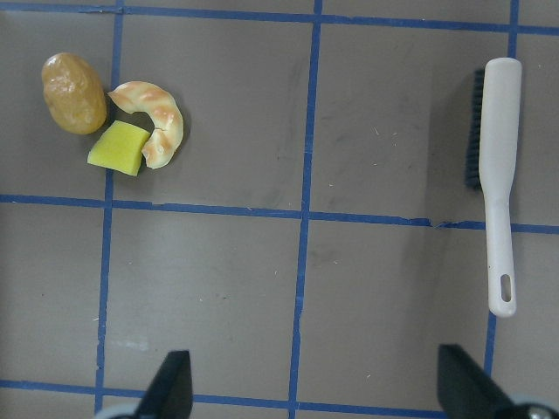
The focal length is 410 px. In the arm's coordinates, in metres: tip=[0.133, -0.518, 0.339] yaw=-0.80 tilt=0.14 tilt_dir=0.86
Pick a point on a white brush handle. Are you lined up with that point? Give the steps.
White brush handle: pixel (503, 72)
Going straight down, the gripper lands at: (297, 266)
Gap right in the image ≈ 0.227 m
Gap up in the image ≈ 0.212 m
Image right, in the arm's axes = (cos(yaw), sin(yaw)) = (cos(-0.80), sin(-0.80)) = (0.697, -0.717)
Image up, in the arm's axes = (-sin(yaw), cos(yaw)) = (0.717, 0.697)
Move = gap right * image right + gap up * image up = 0.227 * (0.697, -0.717) + 0.212 * (0.717, 0.697) = (0.310, -0.015) m
Goal = tip + move = (0.133, -0.518) + (0.310, -0.015) = (0.443, -0.533) m
Distance to move = sqrt(0.310^2 + (-0.015)^2) = 0.310 m
Lined up (within 0.02 m)? 0.310 >= 0.02, so no
